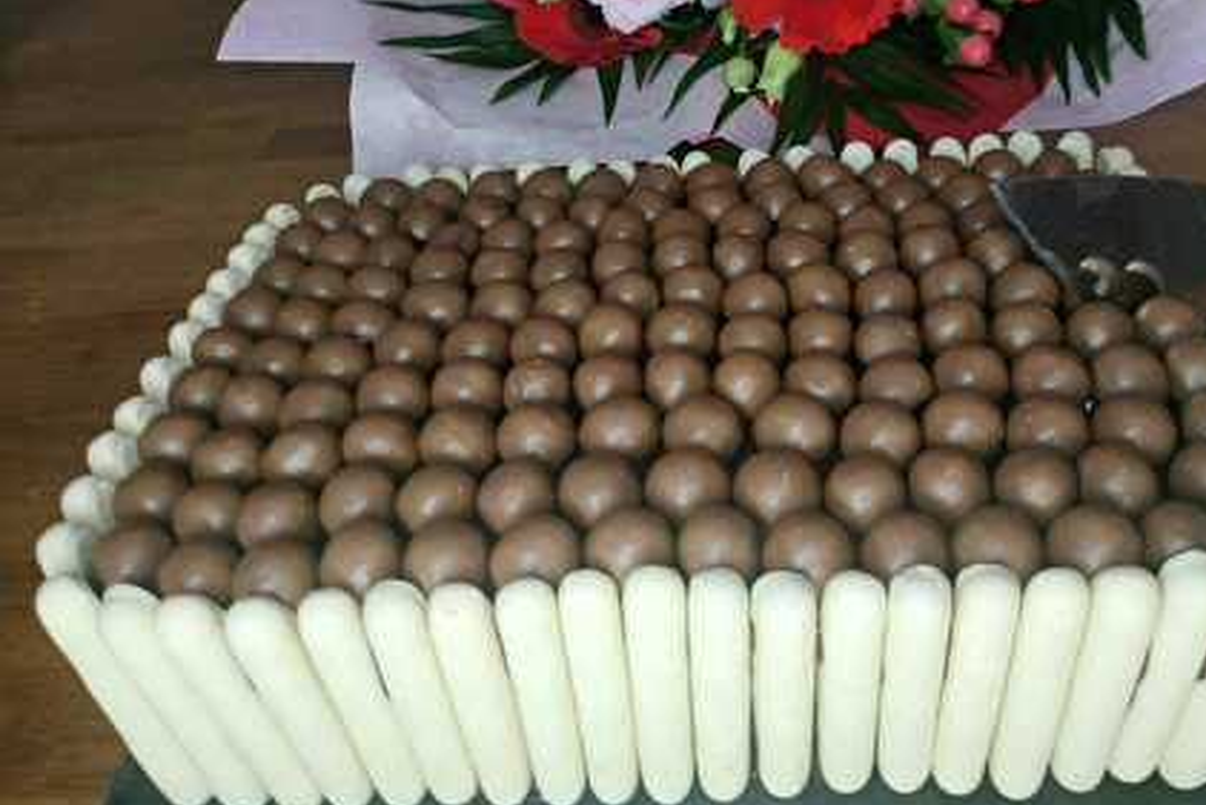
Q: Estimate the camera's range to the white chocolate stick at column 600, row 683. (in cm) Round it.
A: 51
